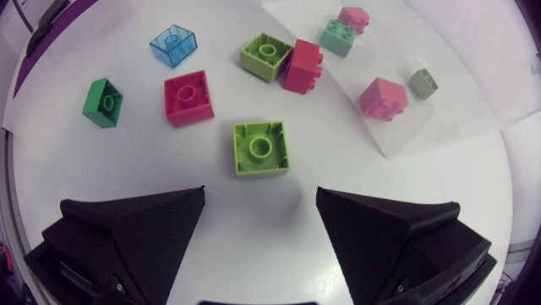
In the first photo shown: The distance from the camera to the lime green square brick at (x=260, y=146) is 0.122m.
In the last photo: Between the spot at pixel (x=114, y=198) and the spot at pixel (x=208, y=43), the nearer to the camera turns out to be the spot at pixel (x=114, y=198).
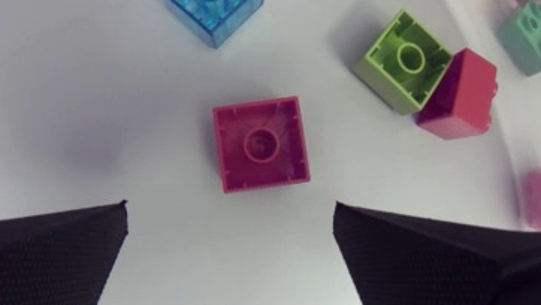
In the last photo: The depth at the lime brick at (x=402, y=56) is 0.137m.
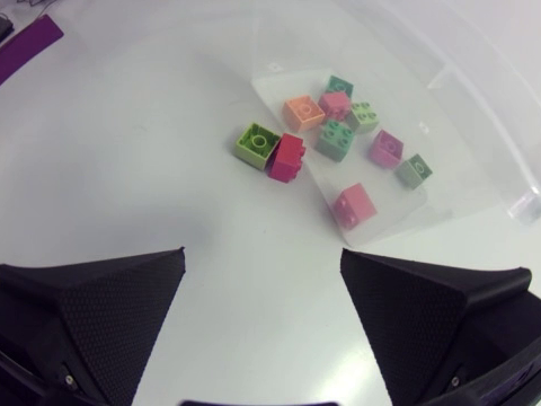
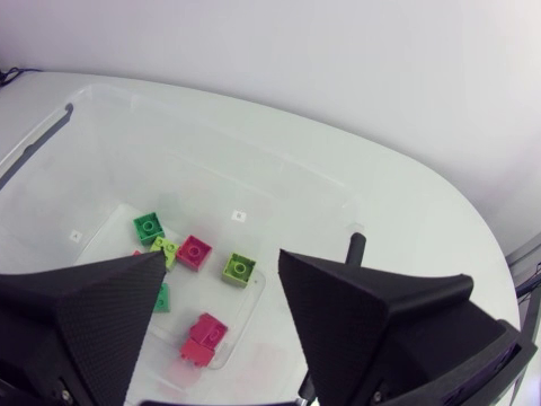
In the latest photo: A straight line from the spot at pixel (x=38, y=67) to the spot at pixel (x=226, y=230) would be 0.764m long.
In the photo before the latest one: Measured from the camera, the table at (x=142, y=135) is 0.234m away.
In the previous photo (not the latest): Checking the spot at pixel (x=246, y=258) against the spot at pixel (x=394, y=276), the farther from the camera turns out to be the spot at pixel (x=246, y=258).
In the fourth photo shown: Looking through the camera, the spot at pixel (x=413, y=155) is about 0.552m away.
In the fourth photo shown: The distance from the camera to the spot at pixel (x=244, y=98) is 0.513m.
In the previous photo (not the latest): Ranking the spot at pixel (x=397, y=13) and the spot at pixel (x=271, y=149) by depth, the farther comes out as the spot at pixel (x=397, y=13).
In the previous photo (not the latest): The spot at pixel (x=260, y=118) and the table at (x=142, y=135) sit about 0.128m from each other.
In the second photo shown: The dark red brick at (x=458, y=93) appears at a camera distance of 0.119m.
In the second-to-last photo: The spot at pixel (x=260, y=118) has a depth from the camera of 0.268m.
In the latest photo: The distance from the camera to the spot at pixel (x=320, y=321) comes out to 0.081m.
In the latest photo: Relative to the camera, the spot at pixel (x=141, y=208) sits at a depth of 0.313m.
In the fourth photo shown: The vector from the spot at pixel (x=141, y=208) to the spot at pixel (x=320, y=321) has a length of 0.301m.
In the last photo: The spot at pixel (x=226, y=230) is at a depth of 0.265m.
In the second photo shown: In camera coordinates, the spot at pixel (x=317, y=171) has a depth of 0.146m.
